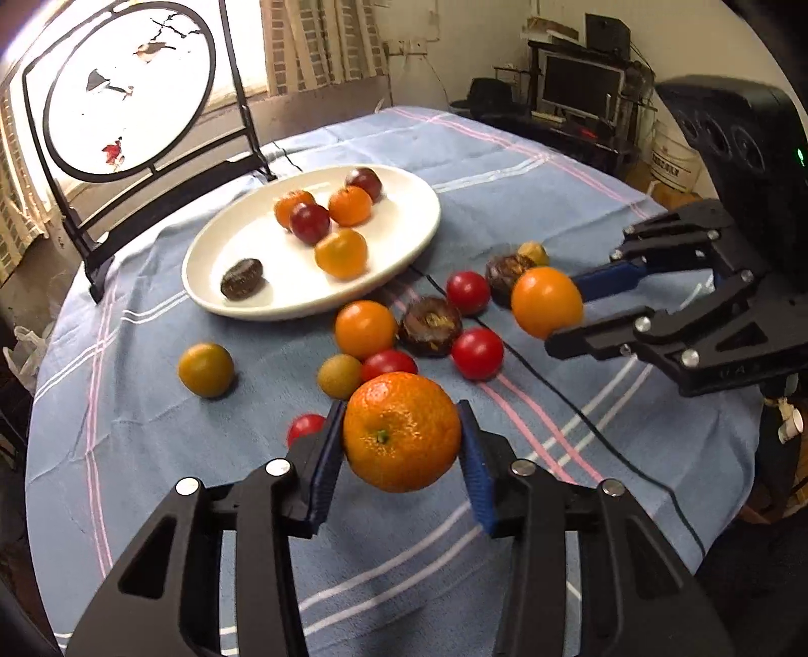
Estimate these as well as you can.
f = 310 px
Could you tell me the width of the red tomato seen at (478, 352)?

3.0 cm

hey which is further back, the blue striped cloth seen at (402, 575) or the white plate seen at (402, 224)

the white plate

